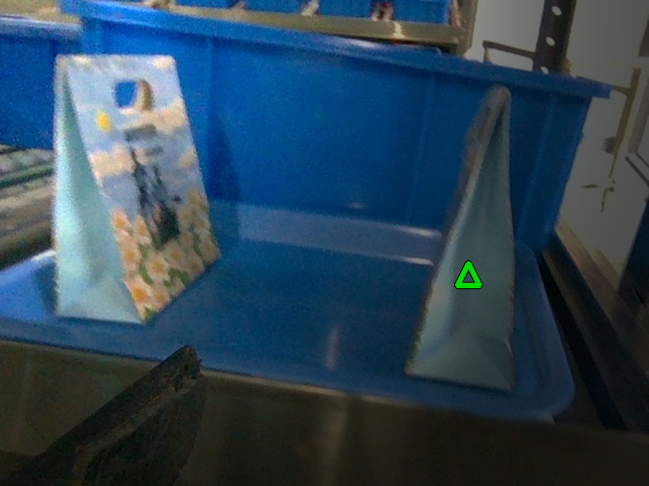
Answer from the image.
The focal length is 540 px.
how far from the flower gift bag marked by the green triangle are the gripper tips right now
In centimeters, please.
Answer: 18.7
